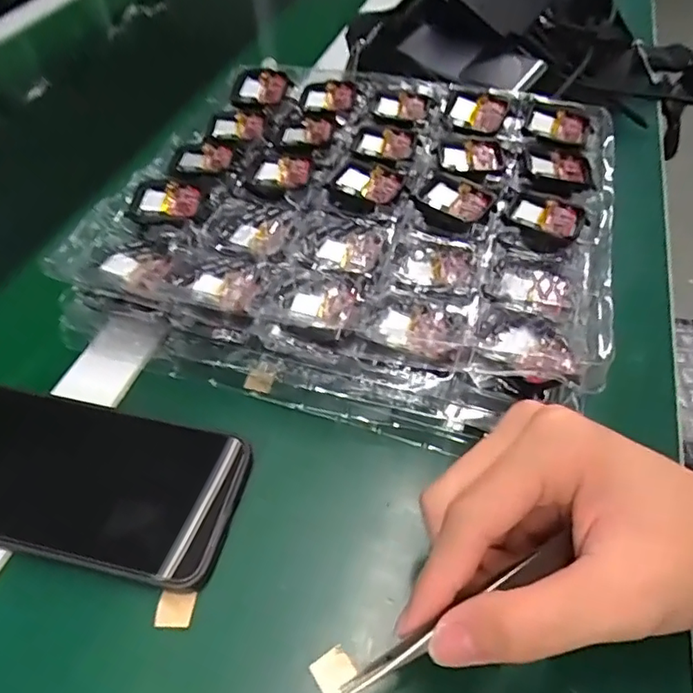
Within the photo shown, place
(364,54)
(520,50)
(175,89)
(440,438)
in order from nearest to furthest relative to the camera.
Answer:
(440,438) < (520,50) < (364,54) < (175,89)

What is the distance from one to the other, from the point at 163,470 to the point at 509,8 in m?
0.479

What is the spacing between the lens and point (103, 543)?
250 mm

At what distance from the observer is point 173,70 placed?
1.192 m

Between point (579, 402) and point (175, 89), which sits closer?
point (579, 402)

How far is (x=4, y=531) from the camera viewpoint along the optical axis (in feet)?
0.836

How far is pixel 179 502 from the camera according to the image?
10.30 inches

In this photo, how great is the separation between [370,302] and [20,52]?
2.554 feet

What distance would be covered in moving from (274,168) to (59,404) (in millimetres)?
195

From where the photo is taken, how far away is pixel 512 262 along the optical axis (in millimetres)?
312

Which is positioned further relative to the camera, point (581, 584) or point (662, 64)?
point (662, 64)

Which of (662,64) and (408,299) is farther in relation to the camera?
(662,64)

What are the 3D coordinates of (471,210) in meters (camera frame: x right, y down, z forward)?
(0.075, -0.082, 0.334)

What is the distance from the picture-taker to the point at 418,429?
285 millimetres

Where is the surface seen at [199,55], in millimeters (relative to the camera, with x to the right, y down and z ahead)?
(-329, -653, 1243)

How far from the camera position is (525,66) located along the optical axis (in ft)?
1.577

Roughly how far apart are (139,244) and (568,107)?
0.302 metres

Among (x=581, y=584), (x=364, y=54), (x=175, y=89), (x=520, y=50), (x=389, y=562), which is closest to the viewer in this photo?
(x=581, y=584)

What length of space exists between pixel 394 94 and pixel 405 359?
24.3 centimetres

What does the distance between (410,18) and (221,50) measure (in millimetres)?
905

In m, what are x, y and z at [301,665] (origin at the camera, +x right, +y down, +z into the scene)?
(-0.019, 0.133, 0.230)

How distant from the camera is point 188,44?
1213mm

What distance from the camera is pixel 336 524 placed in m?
0.267
